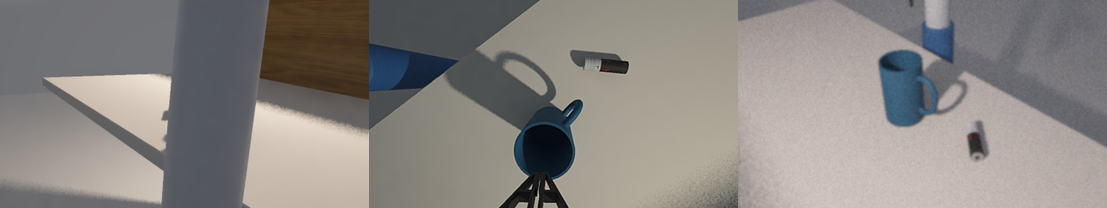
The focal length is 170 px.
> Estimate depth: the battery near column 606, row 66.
27.3 cm
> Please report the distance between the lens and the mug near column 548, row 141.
31.2 cm
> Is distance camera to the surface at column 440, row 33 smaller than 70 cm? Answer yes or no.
No
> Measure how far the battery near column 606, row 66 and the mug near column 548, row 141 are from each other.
16.4 cm
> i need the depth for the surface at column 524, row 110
30.9 cm
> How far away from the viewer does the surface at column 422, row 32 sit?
118.8 cm
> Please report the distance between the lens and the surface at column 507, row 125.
31.4 cm
